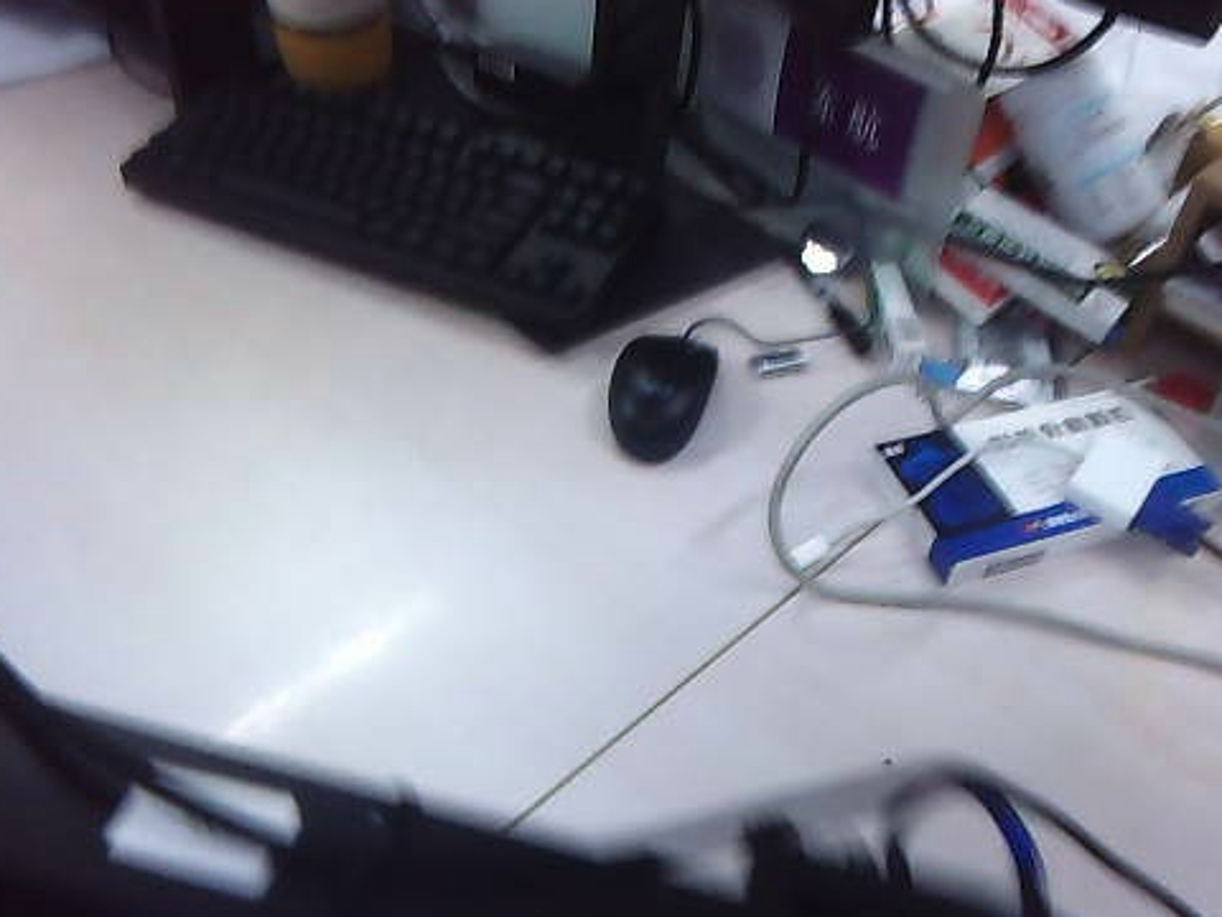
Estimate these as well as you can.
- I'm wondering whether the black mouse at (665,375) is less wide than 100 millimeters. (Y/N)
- Y.
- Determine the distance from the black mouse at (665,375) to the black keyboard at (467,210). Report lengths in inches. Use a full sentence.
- The real-world distance between the black mouse at (665,375) and the black keyboard at (467,210) is approximately 7.8 inches.
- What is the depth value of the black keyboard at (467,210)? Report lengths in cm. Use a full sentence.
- The black keyboard at (467,210) has a depth from the camera of 77.5 centimeters.
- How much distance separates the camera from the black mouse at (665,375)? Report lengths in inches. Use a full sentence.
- The black mouse at (665,375) appears at a camera distance of 27.1 inches.
